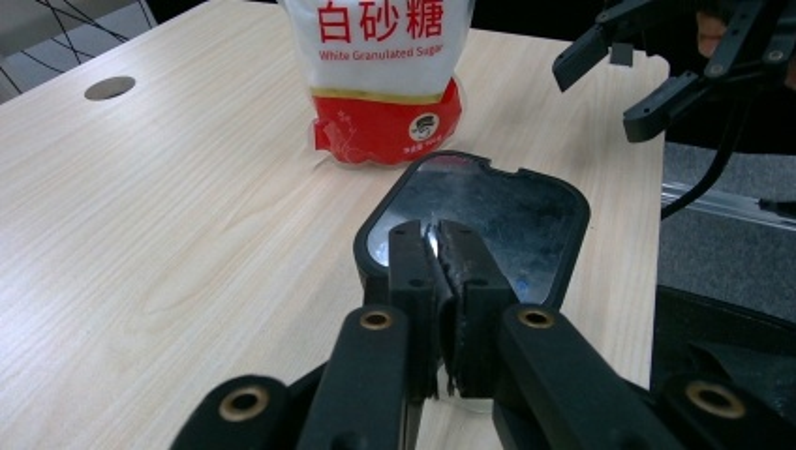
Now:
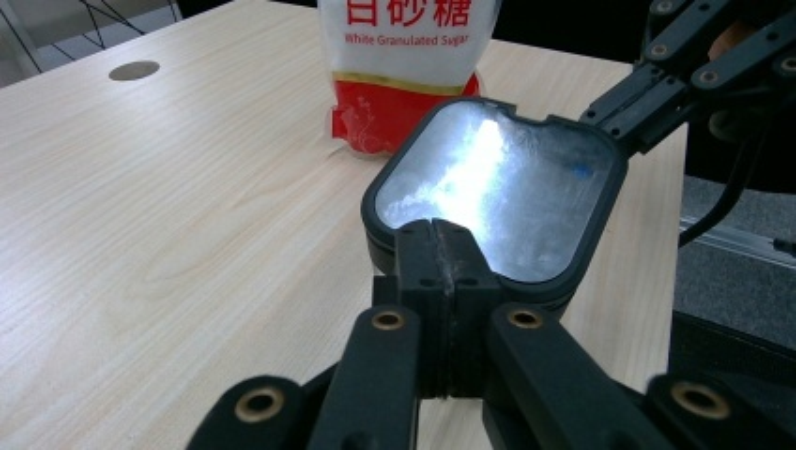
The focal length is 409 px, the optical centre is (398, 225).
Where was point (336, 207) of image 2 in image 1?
[326, 222]
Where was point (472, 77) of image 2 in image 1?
[450, 82]
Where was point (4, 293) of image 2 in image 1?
[7, 336]
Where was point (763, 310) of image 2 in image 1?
[750, 270]
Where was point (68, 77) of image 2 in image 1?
[43, 100]
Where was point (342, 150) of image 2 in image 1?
[327, 161]
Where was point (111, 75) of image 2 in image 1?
[87, 95]
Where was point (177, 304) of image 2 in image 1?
[178, 335]
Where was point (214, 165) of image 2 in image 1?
[201, 186]
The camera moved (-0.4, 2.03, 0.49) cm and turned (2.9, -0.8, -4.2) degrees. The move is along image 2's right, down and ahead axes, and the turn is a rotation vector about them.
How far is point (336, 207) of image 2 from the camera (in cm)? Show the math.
In image 1: (326, 222)
Lens distortion: small
With the camera's turn undone = (326, 222) rotated by (-2.9, 0.8, 4.2) degrees = (331, 238)
Disparity in y = 238 − 207 = 31 px
Pixels from centre = 238 − 225 = 13 px
Depth = (focal length × move down − pixels from centre × move ahead) ÷ disparity = (409 × 2.03 − 13 × 0.49) ÷ 31 = (830.27 − 6.37) ÷ 31 = 823.9 ÷ 31 = 26.6 cm
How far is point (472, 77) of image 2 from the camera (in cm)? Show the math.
In image 1: (450, 82)
Lens distortion: small
With the camera's turn undone = (450, 82) rotated by (-2.9, 0.8, 4.2) degrees = (464, 109)
Disparity in y = 109 − 77 = 32 px
Pixels from centre = 109 − 225 = -116 px
Depth = (focal length × move down − pixels from centre × move ahead) ÷ disparity = (409 × 2.03 − (-116) × 0.49) ÷ 32 = (830.27 − (-56.84)) ÷ 32 = 887.11 ÷ 32 = 27.7 cm
